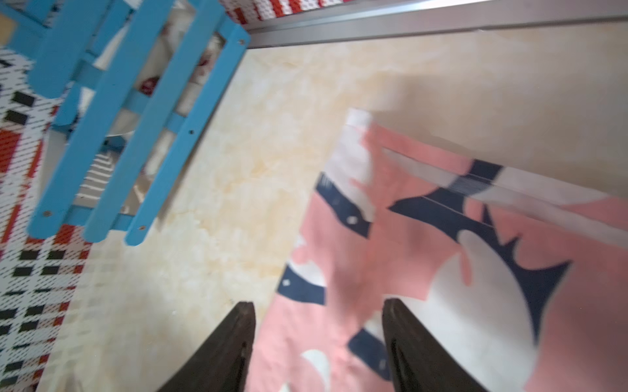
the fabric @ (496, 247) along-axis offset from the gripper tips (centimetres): 3.0
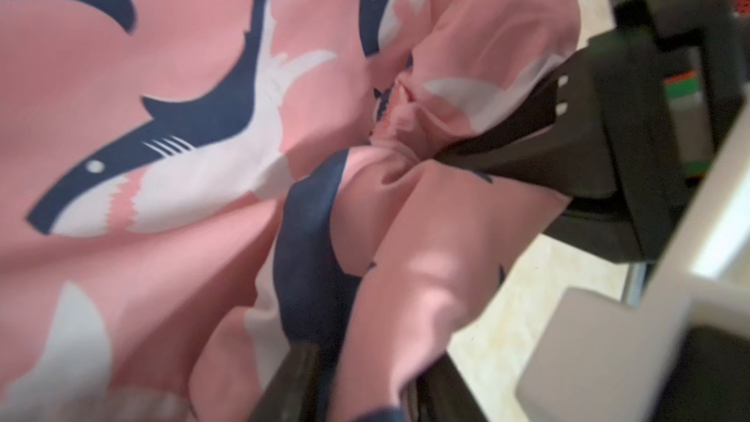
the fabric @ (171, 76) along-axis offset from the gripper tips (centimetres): 7.1
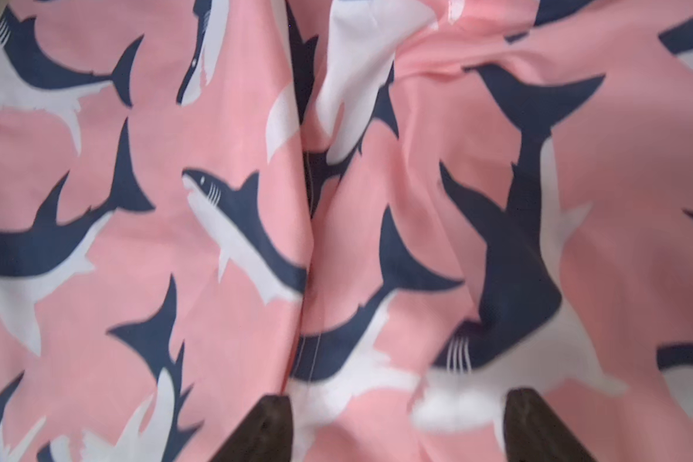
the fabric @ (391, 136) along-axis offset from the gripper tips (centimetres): 11.1
